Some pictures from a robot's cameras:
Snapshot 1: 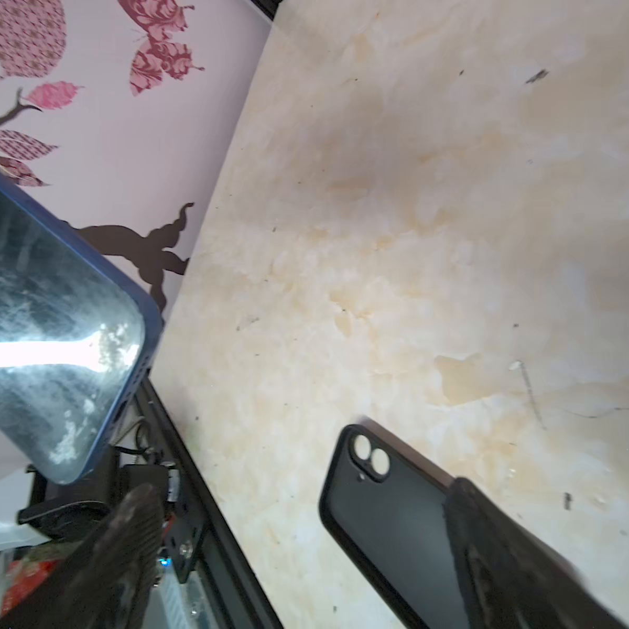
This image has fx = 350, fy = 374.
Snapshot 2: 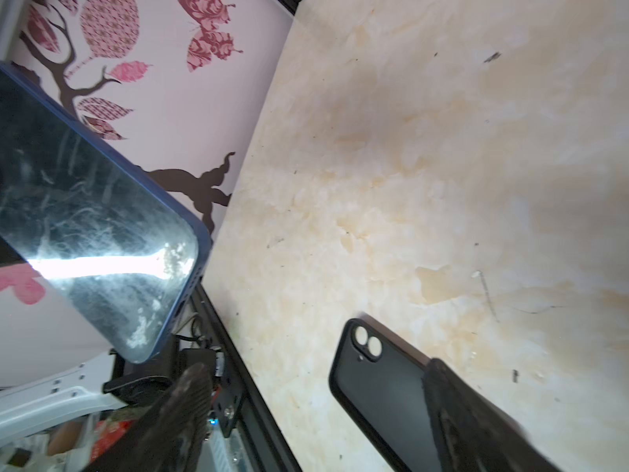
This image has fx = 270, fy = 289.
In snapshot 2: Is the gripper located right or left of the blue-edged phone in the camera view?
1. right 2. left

1

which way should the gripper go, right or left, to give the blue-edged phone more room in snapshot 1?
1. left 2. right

2

